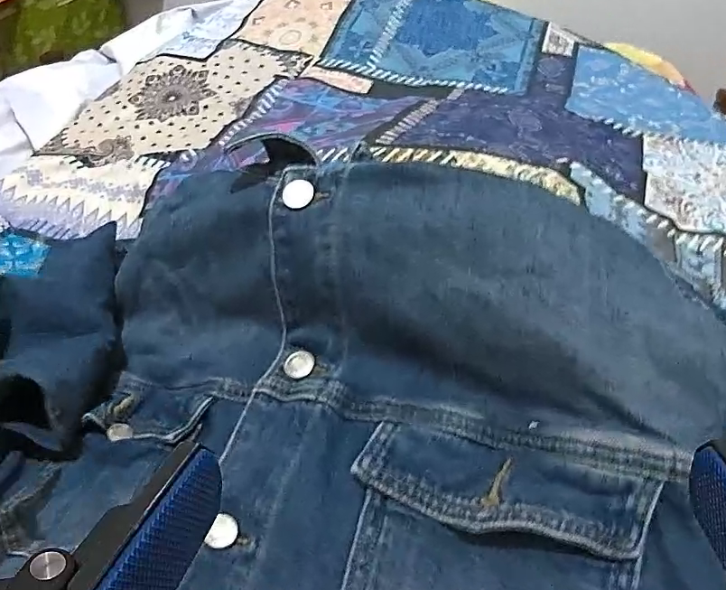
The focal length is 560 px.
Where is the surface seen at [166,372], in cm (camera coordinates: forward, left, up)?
(33.3, 12.5, -4.8)

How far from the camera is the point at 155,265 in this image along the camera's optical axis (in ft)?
1.184

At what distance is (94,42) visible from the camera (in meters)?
1.464

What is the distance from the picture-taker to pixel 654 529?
19.7cm

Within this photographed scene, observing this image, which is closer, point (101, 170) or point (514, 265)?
point (514, 265)

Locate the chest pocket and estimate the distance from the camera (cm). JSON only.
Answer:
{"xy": [503, 566], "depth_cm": 20.6}

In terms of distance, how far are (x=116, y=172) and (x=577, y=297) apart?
443 millimetres

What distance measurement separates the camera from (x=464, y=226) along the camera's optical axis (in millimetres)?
258

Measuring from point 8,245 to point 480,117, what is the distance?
0.444 m

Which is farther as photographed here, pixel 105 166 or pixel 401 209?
pixel 105 166

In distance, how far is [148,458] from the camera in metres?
0.282

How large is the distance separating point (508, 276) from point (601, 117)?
1.125 ft

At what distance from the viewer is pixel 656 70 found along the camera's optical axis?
25.82 inches

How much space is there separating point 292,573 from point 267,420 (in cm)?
8.3

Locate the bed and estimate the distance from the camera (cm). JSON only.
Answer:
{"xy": [449, 70], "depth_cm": 61.8}

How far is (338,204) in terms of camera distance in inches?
11.39

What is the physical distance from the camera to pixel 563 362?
0.231 metres

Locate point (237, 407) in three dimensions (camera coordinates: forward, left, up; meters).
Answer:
(0.292, 0.069, -0.060)

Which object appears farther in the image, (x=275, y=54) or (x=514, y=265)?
(x=275, y=54)
